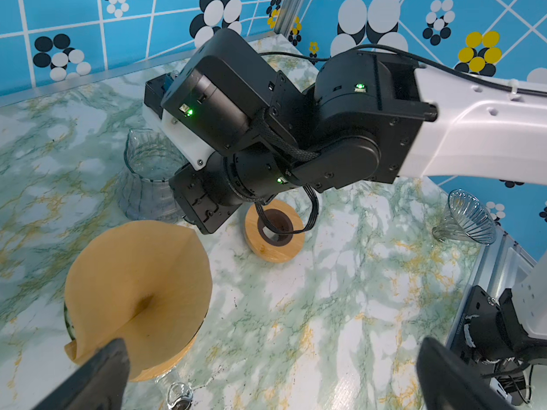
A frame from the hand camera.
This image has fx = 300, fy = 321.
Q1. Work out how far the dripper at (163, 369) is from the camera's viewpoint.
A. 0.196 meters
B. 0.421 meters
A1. A

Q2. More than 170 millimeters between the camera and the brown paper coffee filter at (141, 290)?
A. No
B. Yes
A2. B

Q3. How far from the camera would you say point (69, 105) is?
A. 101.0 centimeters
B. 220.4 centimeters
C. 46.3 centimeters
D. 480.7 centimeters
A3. C

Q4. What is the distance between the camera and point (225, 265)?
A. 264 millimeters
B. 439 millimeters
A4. B

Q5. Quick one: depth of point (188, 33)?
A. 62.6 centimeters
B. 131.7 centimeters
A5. A

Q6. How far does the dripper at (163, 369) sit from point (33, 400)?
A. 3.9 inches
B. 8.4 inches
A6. B

